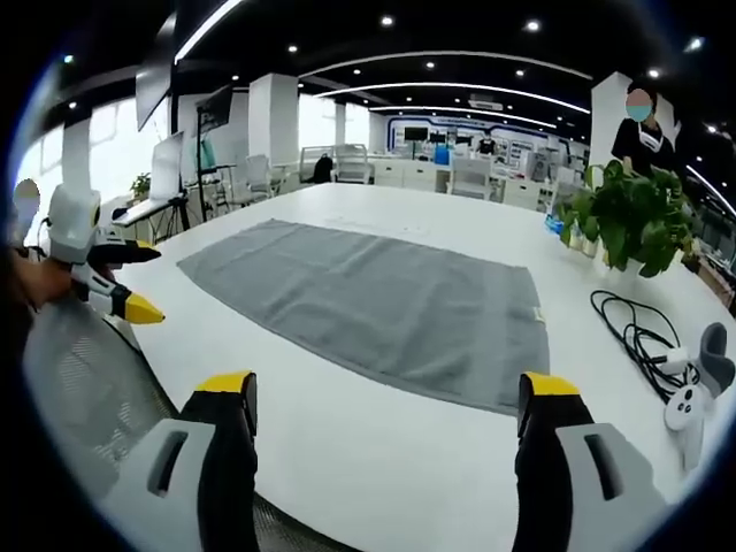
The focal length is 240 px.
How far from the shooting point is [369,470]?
143mm

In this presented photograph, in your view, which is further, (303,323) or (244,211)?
(244,211)

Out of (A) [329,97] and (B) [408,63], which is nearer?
(B) [408,63]

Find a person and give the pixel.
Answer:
(638, 121)

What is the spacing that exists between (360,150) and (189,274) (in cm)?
319.4

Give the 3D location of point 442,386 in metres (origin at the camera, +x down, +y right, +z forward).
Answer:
(0.120, 0.063, 0.220)

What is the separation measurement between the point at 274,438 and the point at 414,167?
122.97 inches

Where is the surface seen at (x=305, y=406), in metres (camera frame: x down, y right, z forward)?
(0.131, -0.071, 0.196)

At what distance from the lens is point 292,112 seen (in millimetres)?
4162

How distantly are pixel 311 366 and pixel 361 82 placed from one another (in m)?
6.679

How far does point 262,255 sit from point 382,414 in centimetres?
41.6

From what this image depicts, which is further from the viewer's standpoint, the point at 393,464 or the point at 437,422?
the point at 437,422

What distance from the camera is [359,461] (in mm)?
150

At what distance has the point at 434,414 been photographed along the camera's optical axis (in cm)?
19.1

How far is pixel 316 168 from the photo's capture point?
3003 mm

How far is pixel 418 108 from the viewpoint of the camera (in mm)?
6036

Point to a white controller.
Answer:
[689, 401]

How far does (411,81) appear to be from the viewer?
4561 mm

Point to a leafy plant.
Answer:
(627, 217)

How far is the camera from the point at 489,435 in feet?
0.539

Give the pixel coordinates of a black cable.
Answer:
[630, 334]
